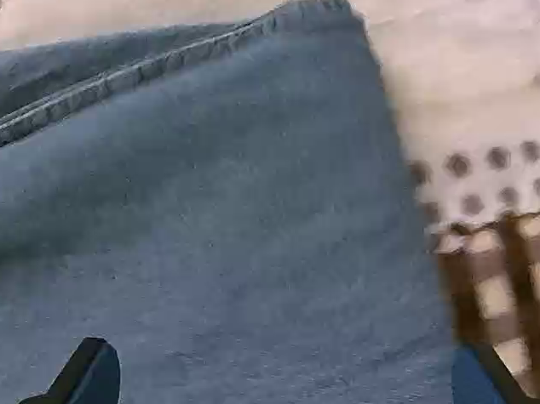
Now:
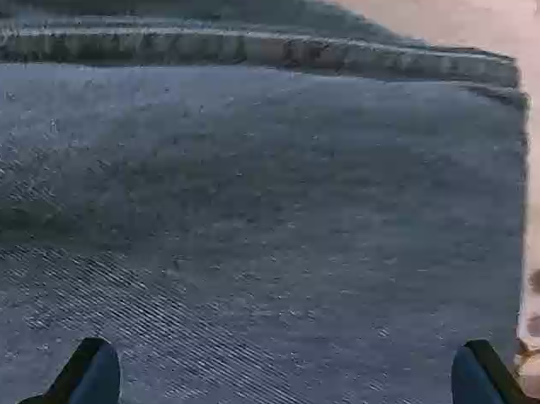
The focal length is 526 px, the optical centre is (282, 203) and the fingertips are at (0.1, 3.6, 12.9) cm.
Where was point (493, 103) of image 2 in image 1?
[321, 38]
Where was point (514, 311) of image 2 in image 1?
[421, 198]
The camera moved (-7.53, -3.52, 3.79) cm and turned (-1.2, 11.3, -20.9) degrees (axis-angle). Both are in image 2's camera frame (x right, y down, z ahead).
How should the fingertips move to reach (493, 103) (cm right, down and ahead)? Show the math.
Same point in image 1: (321, 38)
Lens distortion: noticeable, but triangulation still works here
Corrected for the turn = (321, 38) rotated by (1.2, -11.3, 20.9) degrees = (278, 33)
Disparity in x = 278 - 493 = -215 px
Pixels from centre = 278 - 282 = -4 px
Depth = (focal length × move right - pixels from centre × move ahead) / disparity = (526 × (-7.53) - (-4) × 3.79) / (-215) = (-3960.78 - (-15.16)) / (-215) = -3945.62 / (-215) = 18.4 cm
Right of the camera ≈ 7.9 cm
Down from the camera ≈ -3.7 cm
From the fingertips = (right, down, depth) - fingertips = (7.9, -3.7, 18.4) - (0.1, 3.6, 12.9) = (7.8, -7.3, 5.5) cm
Is that point where the fingertips would close? no
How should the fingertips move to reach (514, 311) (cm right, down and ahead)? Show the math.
Same point in image 1: (421, 198)
Lens distortion: too large to triangulate
Estimated depth ≈ 17.2 cm
Right of the camera ≈ 8.3 cm
Down from the camera ≈ 3.9 cm
From the fingertips = (right, down, depth) - fingertips = (8.3, 3.9, 17.2) - (0.1, 3.6, 12.9) = (8.2, 0.3, 4.3) cm
Is that point where the fingertips would close? no
